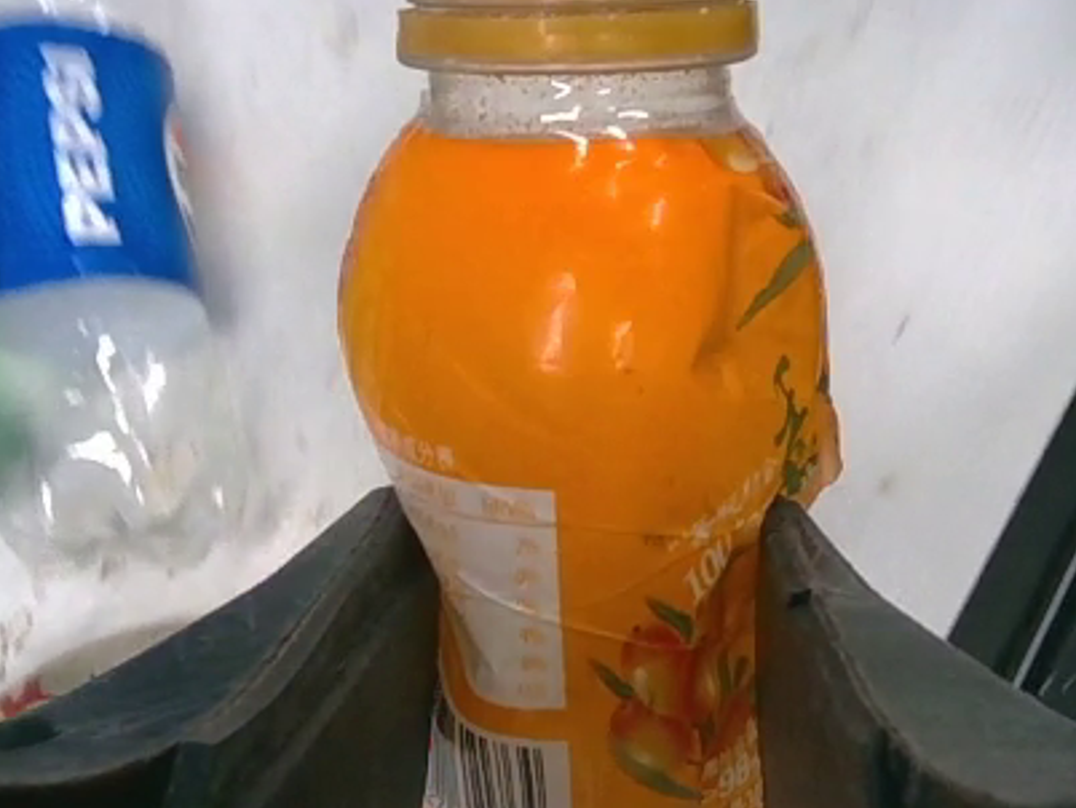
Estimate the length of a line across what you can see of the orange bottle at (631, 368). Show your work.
Actual size ≈ 5.1 cm
Edge pixels: (356, 395), (827, 350)
Size in pixels = √((827 - 356)² + (395 - 350)²) = 473 px
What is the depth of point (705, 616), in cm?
12.3
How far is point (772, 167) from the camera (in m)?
0.125
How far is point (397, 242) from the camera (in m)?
0.116
